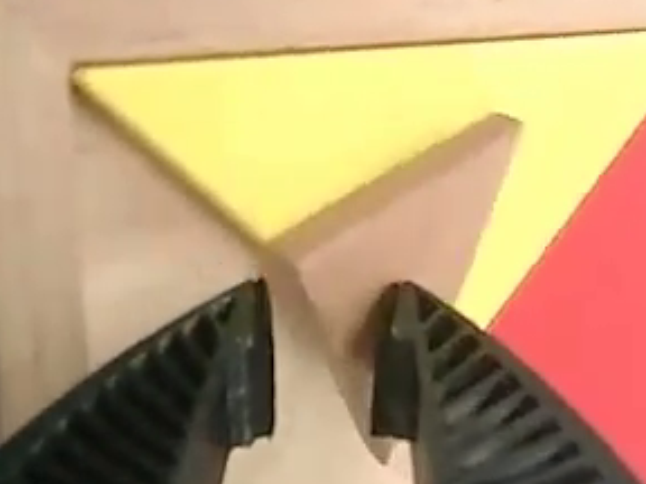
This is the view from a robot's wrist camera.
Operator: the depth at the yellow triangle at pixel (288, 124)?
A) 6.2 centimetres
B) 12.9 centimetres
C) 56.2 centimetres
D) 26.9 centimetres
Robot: B
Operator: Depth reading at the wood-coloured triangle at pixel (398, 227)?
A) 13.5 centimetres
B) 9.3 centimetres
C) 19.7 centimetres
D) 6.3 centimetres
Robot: A
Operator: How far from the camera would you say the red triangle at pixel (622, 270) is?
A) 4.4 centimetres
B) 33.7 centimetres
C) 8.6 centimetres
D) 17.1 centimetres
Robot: D
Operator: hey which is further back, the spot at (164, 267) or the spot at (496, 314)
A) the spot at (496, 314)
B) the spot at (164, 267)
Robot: A
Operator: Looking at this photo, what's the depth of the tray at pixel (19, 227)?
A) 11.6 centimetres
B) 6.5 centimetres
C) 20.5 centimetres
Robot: A
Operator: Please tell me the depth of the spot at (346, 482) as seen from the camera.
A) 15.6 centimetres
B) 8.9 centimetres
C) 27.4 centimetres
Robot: A
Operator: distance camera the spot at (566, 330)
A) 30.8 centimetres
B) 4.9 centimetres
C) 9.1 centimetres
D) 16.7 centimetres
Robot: D
